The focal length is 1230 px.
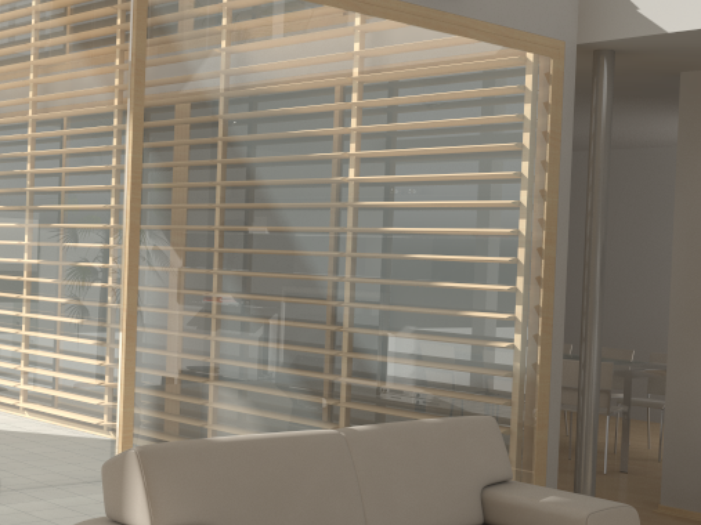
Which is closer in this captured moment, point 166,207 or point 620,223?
point 166,207

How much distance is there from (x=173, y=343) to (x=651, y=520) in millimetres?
3563

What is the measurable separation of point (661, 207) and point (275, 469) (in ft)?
27.8

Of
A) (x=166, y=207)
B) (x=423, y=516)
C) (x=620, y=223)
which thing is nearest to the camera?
(x=423, y=516)

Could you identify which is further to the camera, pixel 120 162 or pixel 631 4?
pixel 631 4

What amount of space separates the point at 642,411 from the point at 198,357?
789cm

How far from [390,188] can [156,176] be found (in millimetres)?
1292

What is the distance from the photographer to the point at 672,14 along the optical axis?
20.5 ft

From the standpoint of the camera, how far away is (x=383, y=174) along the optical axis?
18.8 feet

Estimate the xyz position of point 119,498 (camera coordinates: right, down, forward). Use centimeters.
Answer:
(-76, 77, 402)

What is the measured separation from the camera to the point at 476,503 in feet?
15.9

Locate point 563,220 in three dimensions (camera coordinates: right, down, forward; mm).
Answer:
(1160, -229, 6658)

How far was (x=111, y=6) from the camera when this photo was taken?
478 centimetres

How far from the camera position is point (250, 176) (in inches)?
206

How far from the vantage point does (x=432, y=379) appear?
19.7 ft

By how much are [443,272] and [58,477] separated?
2.21 meters

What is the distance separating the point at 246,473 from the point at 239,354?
1.09 metres

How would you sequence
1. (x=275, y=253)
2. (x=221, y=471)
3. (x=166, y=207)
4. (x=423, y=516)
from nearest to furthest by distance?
(x=221, y=471) < (x=423, y=516) < (x=166, y=207) < (x=275, y=253)

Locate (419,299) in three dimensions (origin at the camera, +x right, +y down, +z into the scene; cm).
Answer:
(34, 18, 593)

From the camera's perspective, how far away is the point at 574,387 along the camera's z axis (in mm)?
8921

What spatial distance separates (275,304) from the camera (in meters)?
5.33

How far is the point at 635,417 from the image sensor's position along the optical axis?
476 inches
